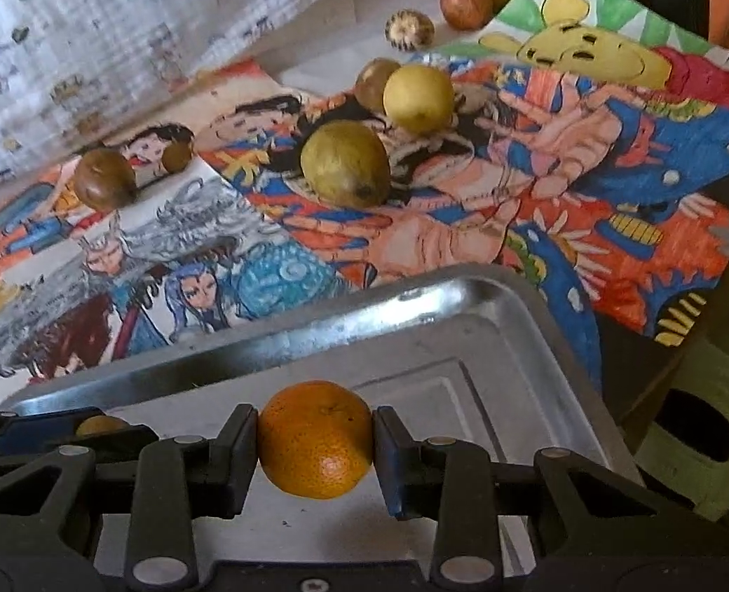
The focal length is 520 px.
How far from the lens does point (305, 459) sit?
0.121 m

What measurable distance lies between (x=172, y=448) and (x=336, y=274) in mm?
215

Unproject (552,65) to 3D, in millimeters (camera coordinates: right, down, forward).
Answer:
(188, -223, 457)

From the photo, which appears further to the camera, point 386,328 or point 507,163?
point 507,163

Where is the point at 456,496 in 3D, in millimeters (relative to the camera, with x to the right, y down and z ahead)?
(15, 31, 78)

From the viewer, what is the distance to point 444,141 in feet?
1.265

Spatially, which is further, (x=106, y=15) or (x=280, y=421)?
(x=106, y=15)

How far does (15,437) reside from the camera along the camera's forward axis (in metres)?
0.174

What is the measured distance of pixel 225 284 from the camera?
0.306 m

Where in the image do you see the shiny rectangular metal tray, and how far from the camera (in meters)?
[379,301], 0.252 meters

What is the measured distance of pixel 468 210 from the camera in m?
0.320

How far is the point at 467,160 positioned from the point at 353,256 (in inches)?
4.76

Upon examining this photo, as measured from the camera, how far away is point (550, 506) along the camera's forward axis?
7.5 centimetres

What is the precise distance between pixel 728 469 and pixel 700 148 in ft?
1.818

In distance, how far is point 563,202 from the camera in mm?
309

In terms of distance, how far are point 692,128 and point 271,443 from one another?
32.9cm

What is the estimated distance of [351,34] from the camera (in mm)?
565

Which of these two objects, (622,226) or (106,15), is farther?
(106,15)
